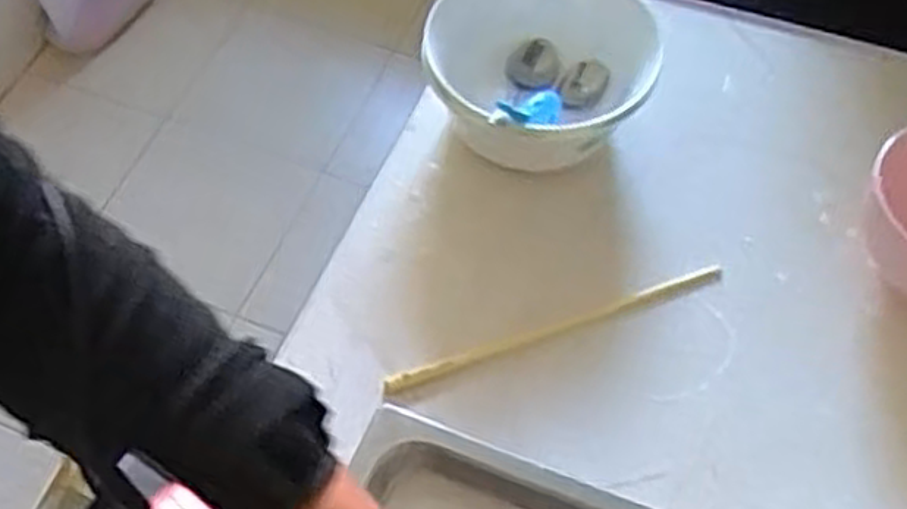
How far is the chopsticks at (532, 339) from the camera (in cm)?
66.7
